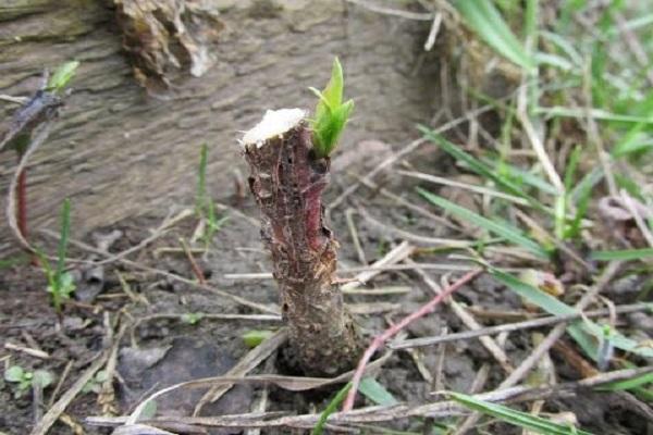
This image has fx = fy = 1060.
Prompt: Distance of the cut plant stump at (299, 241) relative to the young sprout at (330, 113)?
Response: 3.5cm

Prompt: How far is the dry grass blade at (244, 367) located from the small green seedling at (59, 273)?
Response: 5.8cm

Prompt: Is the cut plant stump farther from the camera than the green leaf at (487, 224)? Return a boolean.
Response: False

